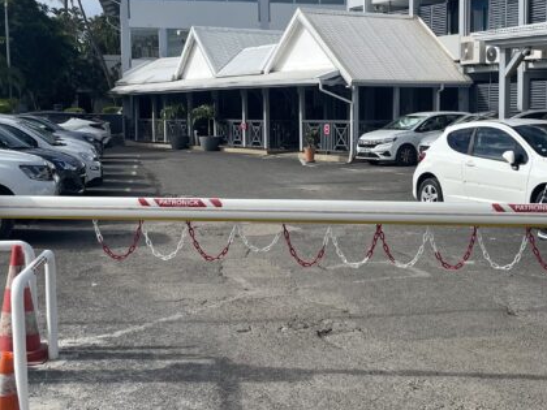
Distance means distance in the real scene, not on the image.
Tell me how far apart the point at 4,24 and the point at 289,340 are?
54665mm

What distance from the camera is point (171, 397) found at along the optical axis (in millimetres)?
6218

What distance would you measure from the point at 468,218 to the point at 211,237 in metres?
7.36

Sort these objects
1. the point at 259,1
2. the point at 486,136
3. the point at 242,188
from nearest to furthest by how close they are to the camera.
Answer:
the point at 486,136 → the point at 242,188 → the point at 259,1

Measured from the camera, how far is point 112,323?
8.26 meters

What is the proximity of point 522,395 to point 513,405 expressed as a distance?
0.23 m

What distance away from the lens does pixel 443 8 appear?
36708 millimetres

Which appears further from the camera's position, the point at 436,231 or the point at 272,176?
the point at 272,176

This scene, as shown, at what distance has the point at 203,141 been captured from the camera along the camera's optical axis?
4064cm

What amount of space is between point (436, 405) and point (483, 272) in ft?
14.7

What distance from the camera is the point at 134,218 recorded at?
6.26m

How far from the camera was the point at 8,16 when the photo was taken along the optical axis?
58.9m

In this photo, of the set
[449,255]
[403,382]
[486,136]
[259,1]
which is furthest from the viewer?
[259,1]

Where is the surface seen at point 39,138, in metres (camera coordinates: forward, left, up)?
(20.17, 4.62, 1.33)

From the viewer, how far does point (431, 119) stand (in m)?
28.2

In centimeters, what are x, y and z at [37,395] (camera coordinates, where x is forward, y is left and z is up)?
(633, 146, -118)

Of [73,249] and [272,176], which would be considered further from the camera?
[272,176]

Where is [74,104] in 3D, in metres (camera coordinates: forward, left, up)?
(65.08, 12.72, 6.48)

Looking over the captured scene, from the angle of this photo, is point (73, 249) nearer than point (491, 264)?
No

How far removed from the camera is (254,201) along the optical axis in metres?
6.40

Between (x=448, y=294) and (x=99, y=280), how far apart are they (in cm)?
359

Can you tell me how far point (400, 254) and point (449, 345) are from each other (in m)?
4.37

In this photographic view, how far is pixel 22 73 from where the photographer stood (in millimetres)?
57679
